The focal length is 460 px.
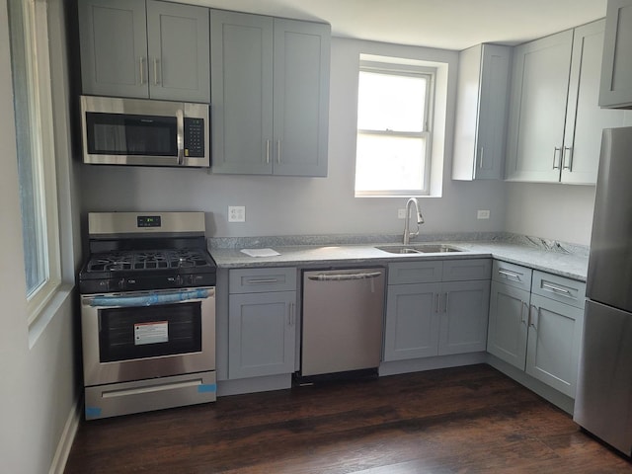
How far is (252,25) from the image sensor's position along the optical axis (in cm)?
290

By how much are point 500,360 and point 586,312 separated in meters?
1.03

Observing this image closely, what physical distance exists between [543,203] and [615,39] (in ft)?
4.96

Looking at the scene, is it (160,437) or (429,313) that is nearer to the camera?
(160,437)

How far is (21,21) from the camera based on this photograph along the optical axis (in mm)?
2064

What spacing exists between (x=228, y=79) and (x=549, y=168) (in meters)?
2.27

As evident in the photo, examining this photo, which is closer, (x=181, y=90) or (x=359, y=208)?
(x=181, y=90)

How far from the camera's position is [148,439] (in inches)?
96.7

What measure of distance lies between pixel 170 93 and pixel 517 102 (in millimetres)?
2520

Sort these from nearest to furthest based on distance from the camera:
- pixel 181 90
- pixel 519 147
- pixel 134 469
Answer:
pixel 134 469 → pixel 181 90 → pixel 519 147

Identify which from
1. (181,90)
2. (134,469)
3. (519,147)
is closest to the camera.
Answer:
(134,469)

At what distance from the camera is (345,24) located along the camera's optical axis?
3.07 metres

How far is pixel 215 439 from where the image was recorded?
2477 mm

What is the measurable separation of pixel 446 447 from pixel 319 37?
2587 mm

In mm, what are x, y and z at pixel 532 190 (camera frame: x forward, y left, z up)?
(3807, -1775, 384)

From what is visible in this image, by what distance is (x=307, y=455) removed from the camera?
7.74 ft

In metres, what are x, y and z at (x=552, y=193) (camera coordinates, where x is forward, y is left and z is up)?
(3.62, -1.84, 0.34)

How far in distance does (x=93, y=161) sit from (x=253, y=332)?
1.37m

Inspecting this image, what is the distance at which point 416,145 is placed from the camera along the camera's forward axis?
3.89 metres

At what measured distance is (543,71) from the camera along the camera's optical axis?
10.8 ft

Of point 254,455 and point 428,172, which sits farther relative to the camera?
point 428,172

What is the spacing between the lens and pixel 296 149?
3113 mm

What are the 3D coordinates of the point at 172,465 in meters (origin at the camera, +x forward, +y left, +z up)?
(2.25, 0.70, -1.11)
